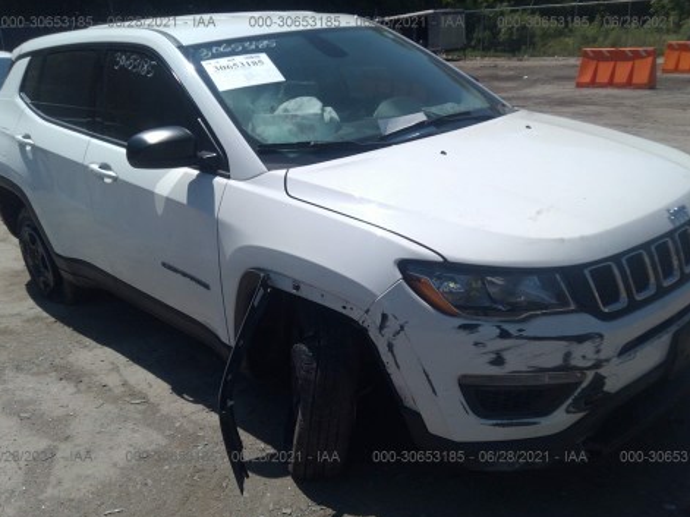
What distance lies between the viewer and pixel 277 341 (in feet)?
11.6

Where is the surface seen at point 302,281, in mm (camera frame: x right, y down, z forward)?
(-156, 87, 2950)

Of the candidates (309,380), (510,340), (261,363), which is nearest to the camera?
(510,340)

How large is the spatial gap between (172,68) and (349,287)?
159 cm

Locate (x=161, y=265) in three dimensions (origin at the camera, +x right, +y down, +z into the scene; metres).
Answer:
(-0.87, 0.04, 3.84)

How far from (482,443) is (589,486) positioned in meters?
0.73

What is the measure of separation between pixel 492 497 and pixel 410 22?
28.0 meters

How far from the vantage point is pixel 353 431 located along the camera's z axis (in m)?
3.37

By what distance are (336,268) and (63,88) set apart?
2.73m

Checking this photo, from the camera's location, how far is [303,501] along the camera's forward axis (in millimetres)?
3221

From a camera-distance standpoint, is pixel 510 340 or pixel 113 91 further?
pixel 113 91

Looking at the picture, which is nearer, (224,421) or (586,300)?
(586,300)

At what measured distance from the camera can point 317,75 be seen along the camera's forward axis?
151 inches

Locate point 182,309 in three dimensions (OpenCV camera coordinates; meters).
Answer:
(-0.78, 0.25, 3.86)

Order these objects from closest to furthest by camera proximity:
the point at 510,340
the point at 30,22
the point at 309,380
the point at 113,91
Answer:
the point at 510,340
the point at 309,380
the point at 113,91
the point at 30,22

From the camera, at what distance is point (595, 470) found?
10.7ft

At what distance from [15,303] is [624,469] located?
4276 millimetres

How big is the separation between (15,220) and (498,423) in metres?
4.13

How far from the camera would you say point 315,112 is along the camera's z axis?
3.63 m

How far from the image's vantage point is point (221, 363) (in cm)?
452

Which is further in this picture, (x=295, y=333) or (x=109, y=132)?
(x=109, y=132)

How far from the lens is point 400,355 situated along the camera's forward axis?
2704 millimetres

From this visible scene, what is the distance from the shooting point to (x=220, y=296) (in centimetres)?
346
